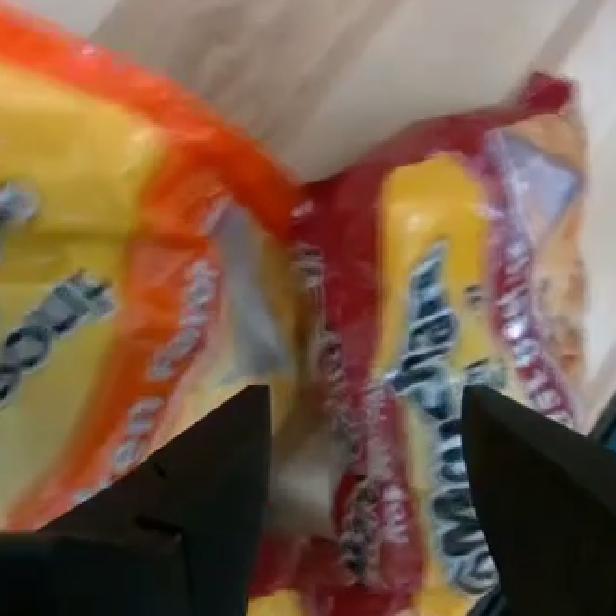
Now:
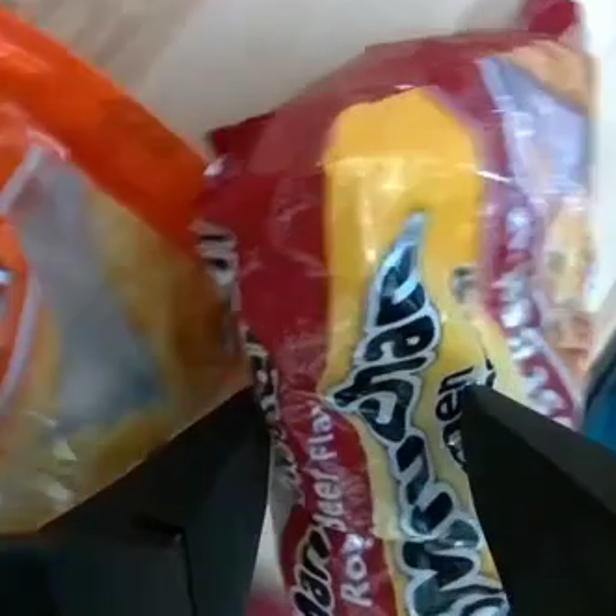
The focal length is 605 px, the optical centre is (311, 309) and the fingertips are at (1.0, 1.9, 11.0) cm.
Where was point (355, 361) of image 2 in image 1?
[401, 348]
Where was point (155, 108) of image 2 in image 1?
[286, 173]
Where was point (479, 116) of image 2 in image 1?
[487, 172]
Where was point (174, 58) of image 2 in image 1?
[305, 135]
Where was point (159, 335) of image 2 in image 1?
[285, 322]
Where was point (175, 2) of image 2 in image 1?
[309, 99]
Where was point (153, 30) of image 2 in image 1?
[294, 118]
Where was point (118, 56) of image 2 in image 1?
[271, 137]
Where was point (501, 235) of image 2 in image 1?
[501, 262]
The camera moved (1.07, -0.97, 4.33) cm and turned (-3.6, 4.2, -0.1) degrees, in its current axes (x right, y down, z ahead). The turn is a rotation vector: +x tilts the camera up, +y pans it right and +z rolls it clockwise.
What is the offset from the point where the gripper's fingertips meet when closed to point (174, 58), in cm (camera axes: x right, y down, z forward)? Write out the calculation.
In image 1: (305, 135)
Lens distortion: small
Without the rotation = (305, 135) rotated by (3.6, -4.2, 0.1) degrees = (260, 92)
Shift in x = 260 − 174 = 86 px
Pixels from centre = 260 − 311 = -51 px
Depth = (focal length × move right − pixels from centre × move ahead) ÷ shift = (605 × 1.07 − (-51) × 4.33) ÷ 86 = (647.35 − (-220.83)) ÷ 86 = 868.18 ÷ 86 = 10.1 cm
Right of the camera = (x − centre x) × depth ÷ focal length = (174 − 311) × 10.1 ÷ 605 = -2.3 cm
Down from the camera = (y − centre y) × depth ÷ focal length = (58 − 309) × 10.1 ÷ 605 = -4.2 cm
From the fingertips = (right, down, depth) − fingertips = (-2.3, -4.2, 10.1) − (1.0, 1.9, 11.0) = (-3.3, -6.1, -0.9) cm
Between the fingers? no
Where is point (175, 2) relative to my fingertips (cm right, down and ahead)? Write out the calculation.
In image 1: (309, 99)
Lens distortion: small
Without the rotation = (309, 99) rotated by (3.6, -4.2, 0.1) degrees = (264, 55)
Shift in x = 264 − 175 = 89 px
Pixels from centre = 264 − 311 = -47 px
Depth = (focal length × move right − pixels from centre × move ahead) ÷ shift = (605 × 1.07 − (-47) × 4.33) ÷ 89 = (647.35 − (-203.51)) ÷ 89 = 850.86 ÷ 89 = 9.6 cm
Right of the camera = (x − centre x) × depth ÷ focal length = (175 − 311) × 9.6 ÷ 605 = -2.2 cm
Down from the camera = (y − centre y) × depth ÷ focal length = (2 − 309) × 9.6 ÷ 605 = -4.9 cm
From the fingertips = (right, down, depth) − fingertips = (-2.2, -4.9, 9.6) − (1.0, 1.9, 11.0) = (-3.2, -6.8, -1.4) cm
Between the fingers? no
